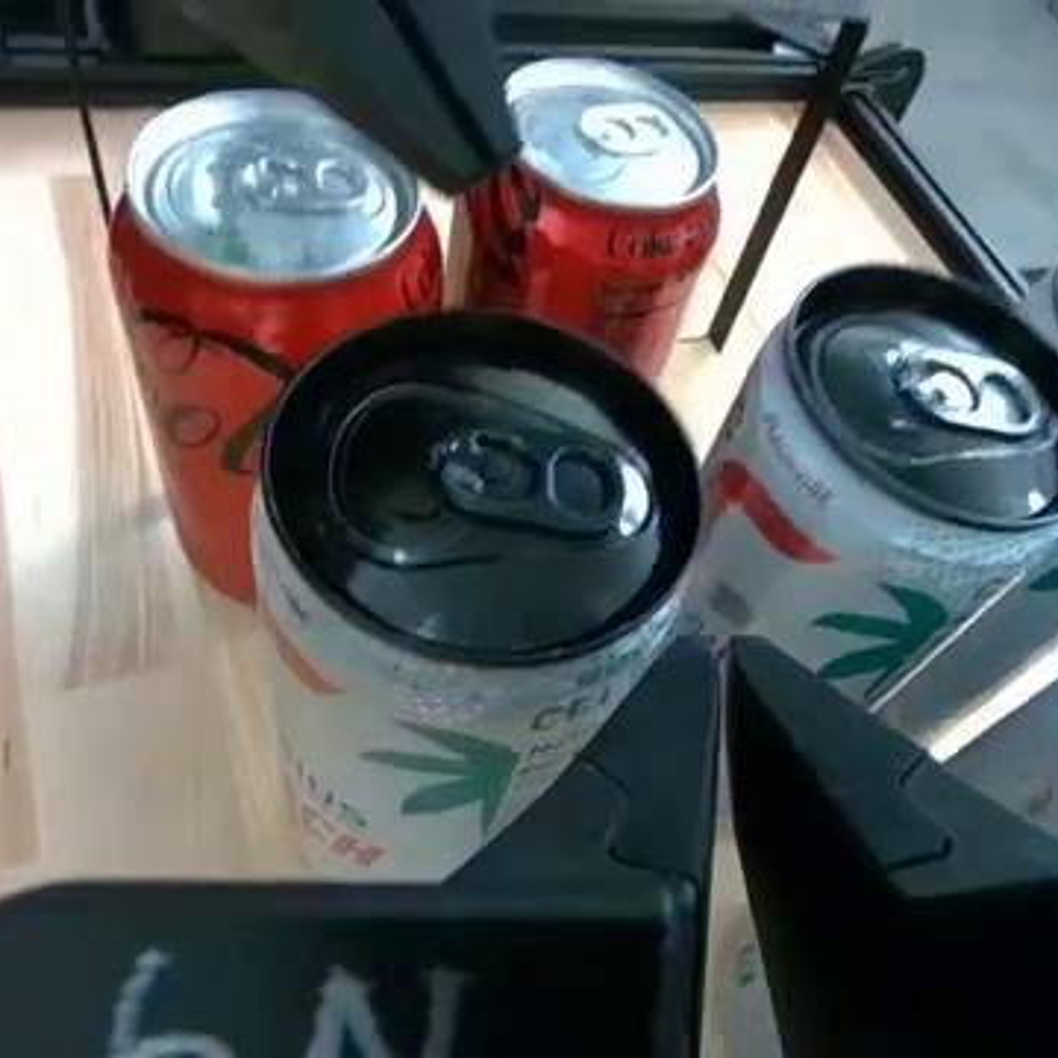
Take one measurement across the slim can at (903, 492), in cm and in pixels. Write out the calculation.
Actual size ≈ 5.0 cm
Opposite edges: (735, 408), (1035, 558)
Apparent size = √((1035 - 735)² + (558 - 408)²) = 335 px
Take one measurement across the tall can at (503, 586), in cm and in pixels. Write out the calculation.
Actual size ≈ 5.2 cm
Opposite edges: (265, 620), (687, 560)
Apparent size = √((687 - 265)² + (620 - 560)²) = 426 px
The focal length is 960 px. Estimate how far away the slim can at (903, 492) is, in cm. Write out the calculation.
Depth = focal length × actual size / apparent size = 960 × 5.0 / 335 = 14.3 cm
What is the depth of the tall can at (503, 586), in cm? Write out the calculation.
Depth = focal length × actual size / apparent size = 960 × 5.2 / 426 = 11.7 cm
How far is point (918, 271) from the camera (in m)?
0.16
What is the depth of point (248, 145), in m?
0.19
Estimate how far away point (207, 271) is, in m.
0.17
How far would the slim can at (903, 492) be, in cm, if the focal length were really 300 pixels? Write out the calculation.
Depth = focal length × actual size / apparent size = 300 × 5.0 / 335 = 4.5 cm
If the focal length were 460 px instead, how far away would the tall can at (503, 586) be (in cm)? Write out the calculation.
Depth = focal length × actual size / apparent size = 460 × 5.2 / 426 = 5.6 cm
